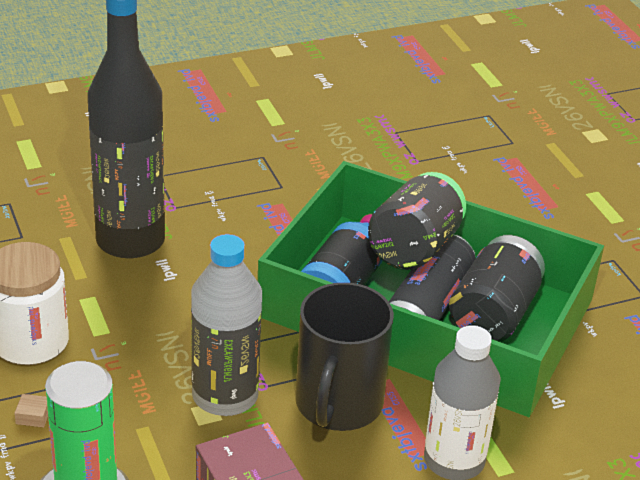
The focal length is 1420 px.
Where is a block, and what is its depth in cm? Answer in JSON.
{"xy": [32, 410], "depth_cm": 132.5}
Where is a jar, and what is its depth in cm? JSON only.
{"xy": [417, 220], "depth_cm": 139.9}
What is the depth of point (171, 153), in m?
1.69
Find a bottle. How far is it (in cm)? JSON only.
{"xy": [462, 407], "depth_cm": 124.7}
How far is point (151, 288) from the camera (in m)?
1.49
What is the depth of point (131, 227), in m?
1.50
